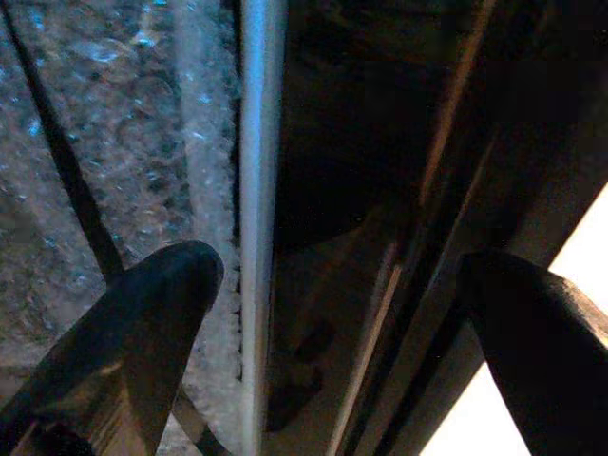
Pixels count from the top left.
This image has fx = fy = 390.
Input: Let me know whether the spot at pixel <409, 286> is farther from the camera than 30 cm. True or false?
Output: false
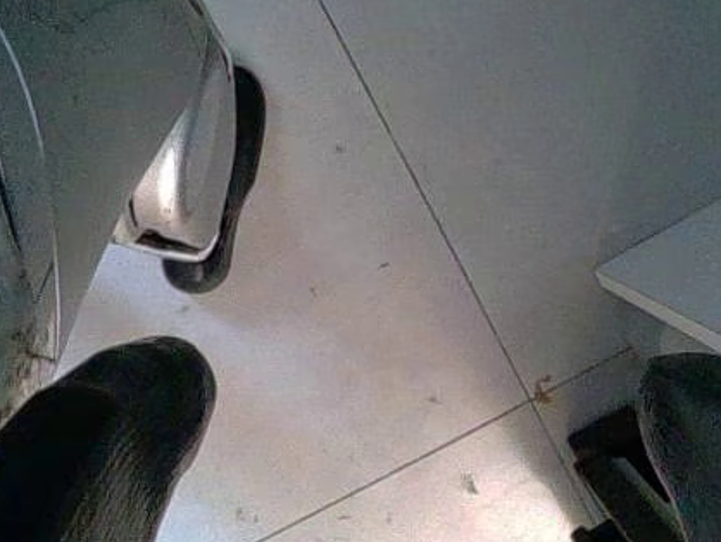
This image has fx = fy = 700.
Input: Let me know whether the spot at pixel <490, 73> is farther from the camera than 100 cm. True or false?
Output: false
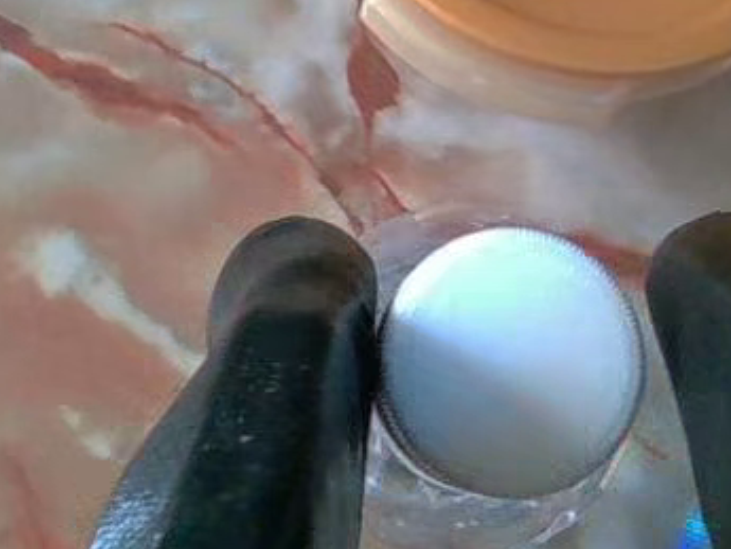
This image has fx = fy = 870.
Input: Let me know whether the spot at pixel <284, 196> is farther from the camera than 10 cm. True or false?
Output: true
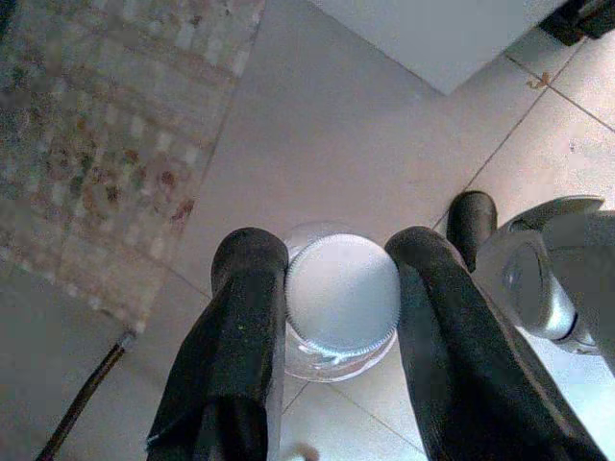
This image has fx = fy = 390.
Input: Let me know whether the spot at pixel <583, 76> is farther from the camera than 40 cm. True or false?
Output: true
